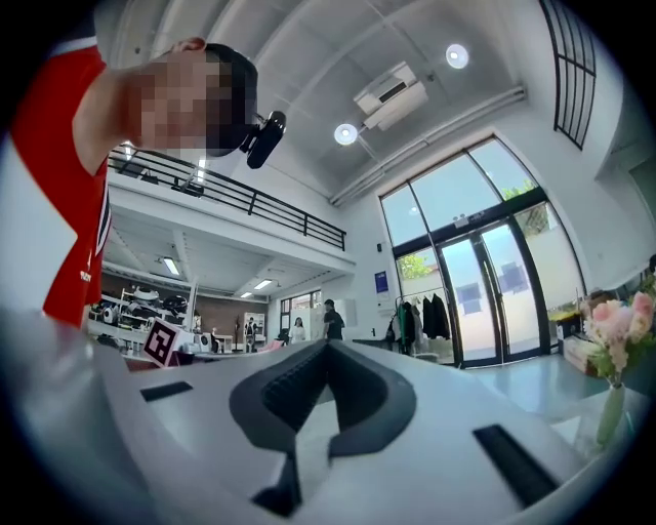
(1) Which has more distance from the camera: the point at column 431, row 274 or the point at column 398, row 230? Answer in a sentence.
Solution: For the point at column 398, row 230 versus the point at column 431, row 274, the deeper object is the point at column 398, row 230.
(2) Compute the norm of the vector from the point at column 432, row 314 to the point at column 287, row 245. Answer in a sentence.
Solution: A string stretched from the point at column 432, row 314 to the point at column 287, row 245 would measure 2.94 m.
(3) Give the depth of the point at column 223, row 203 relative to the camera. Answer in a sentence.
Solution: The distance between the lens and the point at column 223, row 203 is 2.64 m.
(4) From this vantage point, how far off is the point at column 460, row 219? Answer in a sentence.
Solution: The estimated depth of the point at column 460, row 219 from the camera is 2.53 m.
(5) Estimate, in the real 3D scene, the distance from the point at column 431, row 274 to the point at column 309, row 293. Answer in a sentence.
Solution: The distance from the point at column 431, row 274 to the point at column 309, row 293 is 4.07 m.
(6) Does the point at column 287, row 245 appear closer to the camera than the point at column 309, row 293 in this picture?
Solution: Yes
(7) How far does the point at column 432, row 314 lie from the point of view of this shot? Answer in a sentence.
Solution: Looking through the camera, the point at column 432, row 314 is about 2.28 m away.
